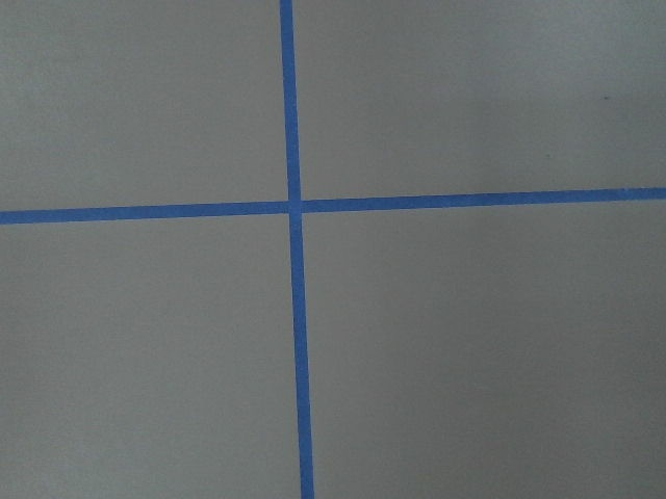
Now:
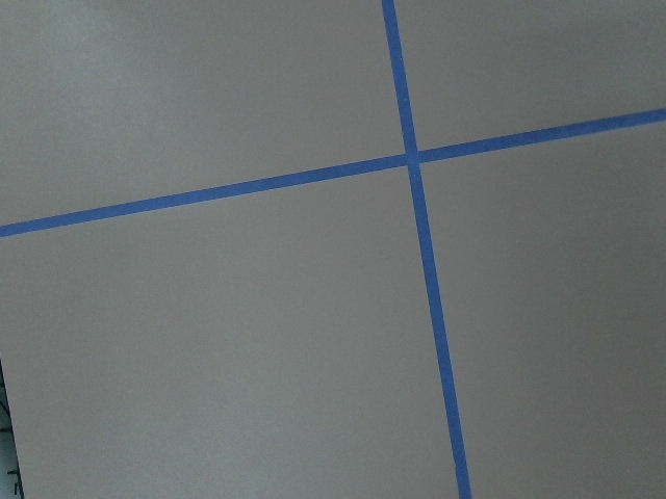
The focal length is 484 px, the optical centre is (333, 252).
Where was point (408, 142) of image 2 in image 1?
[292, 191]
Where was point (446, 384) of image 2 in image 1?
[304, 449]
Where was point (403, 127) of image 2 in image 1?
[289, 174]
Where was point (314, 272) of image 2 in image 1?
[176, 315]
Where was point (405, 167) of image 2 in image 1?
[286, 215]
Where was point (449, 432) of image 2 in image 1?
out of view
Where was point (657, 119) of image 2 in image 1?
[531, 200]
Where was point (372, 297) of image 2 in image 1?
[235, 348]
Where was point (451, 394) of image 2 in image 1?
[307, 460]
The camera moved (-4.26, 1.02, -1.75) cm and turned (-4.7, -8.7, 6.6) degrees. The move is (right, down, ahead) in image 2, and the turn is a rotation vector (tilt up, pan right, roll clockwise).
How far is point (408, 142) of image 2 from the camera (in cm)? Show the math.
Match in image 1: (292, 191)
Lens distortion: small
Corrected for the turn = (292, 191) rotated by (4.7, 8.7, -6.6) degrees = (356, 151)
Disparity in x = 356 - 408 = -52 px
Pixels from centre = 356 - 333 = 23 px
Depth = (focal length * move right - pixels from centre * move ahead) / disparity = (484 * (-4.26) - 23 * (-1.75)) / (-52) = (-2061.84 - (-40.25)) / (-52) = -2021.59 / (-52) = 38.9 cm
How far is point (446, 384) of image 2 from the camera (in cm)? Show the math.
Match in image 1: (304, 449)
Lens distortion: small
Corrected for the turn = (304, 449) rotated by (4.7, 8.7, -6.6) degrees = (397, 403)
Disparity in x = 397 - 446 = -49 px
Pixels from centre = 397 - 333 = 64 px
Depth = (focal length * move right - pixels from centre * move ahead) / disparity = (484 * (-4.26) - 64 * (-1.75)) / (-49) = (-2061.84 - (-112)) / (-49) = -1949.84 / (-49) = 39.8 cm
